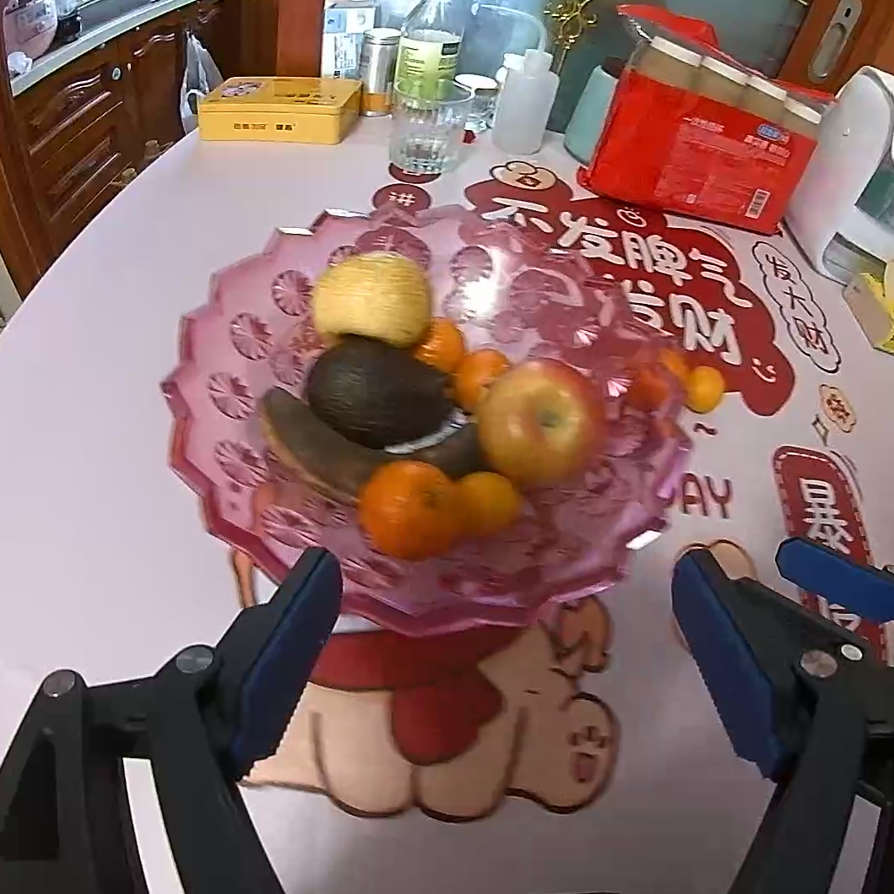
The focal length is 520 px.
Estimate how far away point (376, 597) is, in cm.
19.2
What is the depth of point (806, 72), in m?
0.523
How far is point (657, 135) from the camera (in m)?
0.476
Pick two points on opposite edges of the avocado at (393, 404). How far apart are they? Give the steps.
Physical span ≈ 7.6 cm
Opposite edges: (319, 357), (434, 430)
Span in pixels = sqrt((434 - 319)^2 + (430 - 357)^2) = 136 px
